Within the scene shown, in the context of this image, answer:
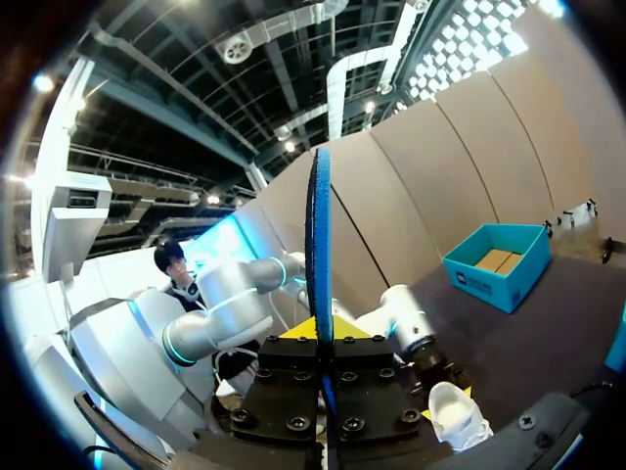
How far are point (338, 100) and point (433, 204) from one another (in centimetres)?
452.5

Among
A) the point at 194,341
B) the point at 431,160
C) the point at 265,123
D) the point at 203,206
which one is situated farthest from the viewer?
the point at 203,206

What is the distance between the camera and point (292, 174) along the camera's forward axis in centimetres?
177.6

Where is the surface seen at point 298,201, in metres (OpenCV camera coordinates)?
(-0.254, -0.360, 1.838)

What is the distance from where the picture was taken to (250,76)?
10.837ft

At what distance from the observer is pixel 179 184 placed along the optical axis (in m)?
4.902

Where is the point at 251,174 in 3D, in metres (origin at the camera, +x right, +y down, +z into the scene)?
(-2.425, -2.139, 6.125)

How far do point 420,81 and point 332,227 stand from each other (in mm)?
5708

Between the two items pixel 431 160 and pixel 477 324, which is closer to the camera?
pixel 477 324

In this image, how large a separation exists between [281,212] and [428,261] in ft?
5.196

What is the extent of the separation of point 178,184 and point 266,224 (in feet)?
16.305

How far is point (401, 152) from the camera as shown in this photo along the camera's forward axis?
5.975 ft

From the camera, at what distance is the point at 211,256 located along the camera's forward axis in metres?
1.846

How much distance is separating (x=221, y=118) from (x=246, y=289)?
5.294 m

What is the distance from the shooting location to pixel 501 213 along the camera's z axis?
1.585 meters

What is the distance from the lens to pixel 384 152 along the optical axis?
1.886m

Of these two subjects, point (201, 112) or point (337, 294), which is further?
point (201, 112)

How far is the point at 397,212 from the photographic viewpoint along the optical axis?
1.862 meters

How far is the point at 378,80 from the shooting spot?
4.662 metres

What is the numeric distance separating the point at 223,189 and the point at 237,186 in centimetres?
69.0

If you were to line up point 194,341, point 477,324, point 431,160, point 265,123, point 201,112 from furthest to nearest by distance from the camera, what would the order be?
1. point 265,123
2. point 201,112
3. point 431,160
4. point 477,324
5. point 194,341

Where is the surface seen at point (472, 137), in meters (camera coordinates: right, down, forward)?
(1.451, -1.025, 1.472)

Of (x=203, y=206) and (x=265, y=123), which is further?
(x=203, y=206)
